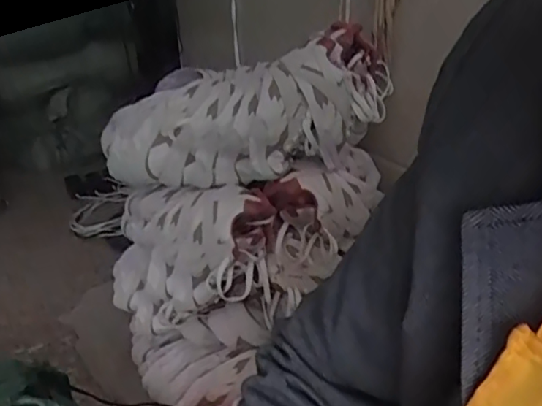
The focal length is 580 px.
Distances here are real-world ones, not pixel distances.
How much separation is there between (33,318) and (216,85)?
0.69m

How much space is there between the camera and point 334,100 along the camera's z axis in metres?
0.72

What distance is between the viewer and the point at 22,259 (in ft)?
3.49

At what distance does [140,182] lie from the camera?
79.1 centimetres

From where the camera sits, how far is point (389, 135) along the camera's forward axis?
2.836 feet

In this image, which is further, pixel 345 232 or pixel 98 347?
pixel 98 347

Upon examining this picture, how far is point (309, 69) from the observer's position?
687 millimetres

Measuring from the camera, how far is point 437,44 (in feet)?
2.71

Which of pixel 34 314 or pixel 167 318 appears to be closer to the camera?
pixel 167 318

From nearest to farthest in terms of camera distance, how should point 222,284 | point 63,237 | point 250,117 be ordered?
1. point 250,117
2. point 222,284
3. point 63,237

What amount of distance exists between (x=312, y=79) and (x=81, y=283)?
68.8 cm

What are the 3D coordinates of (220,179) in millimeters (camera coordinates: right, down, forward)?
(-66, -31, 759)

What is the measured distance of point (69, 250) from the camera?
3.634 ft

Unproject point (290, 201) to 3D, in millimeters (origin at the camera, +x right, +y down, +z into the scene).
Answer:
(27, -2, 778)

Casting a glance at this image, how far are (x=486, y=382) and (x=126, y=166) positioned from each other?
59.5 cm

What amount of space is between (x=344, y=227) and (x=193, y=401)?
0.35 m

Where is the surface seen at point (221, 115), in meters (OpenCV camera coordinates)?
(-0.060, -0.105, 0.700)

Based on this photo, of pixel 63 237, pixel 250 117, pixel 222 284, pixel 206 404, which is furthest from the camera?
pixel 63 237

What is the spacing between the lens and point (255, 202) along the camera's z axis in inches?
29.51

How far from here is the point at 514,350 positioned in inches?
8.30

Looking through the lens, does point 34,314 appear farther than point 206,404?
Yes

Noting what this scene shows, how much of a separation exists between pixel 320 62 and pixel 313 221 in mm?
218

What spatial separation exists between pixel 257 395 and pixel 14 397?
47.2 centimetres
